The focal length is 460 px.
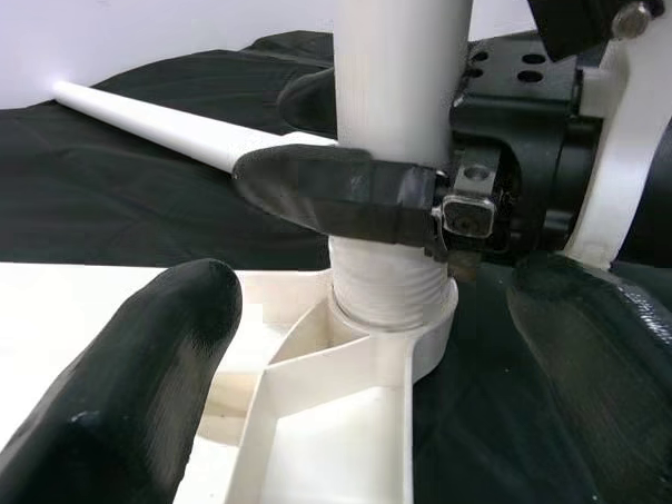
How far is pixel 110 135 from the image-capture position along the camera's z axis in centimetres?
43.5

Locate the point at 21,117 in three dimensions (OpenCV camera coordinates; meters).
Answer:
(-0.335, -0.144, 0.476)

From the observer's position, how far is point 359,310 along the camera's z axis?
183 millimetres

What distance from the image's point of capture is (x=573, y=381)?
0.249ft

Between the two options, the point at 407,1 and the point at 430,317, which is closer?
the point at 407,1

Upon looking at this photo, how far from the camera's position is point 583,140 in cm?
10.2

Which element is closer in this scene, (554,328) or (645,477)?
(645,477)

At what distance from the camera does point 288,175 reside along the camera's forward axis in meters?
0.128

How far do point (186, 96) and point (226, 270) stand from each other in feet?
1.573

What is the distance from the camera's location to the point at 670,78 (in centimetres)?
8.1

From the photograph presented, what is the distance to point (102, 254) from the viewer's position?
294 millimetres

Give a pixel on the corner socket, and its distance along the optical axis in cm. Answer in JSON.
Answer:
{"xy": [391, 354], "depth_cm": 18.5}

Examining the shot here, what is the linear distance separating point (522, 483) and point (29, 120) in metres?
0.545

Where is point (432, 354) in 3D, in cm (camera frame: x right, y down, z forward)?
(4.1, 4.5, 19.5)

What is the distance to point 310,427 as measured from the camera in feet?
0.603

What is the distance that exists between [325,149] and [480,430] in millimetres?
130

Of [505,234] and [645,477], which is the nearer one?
[645,477]
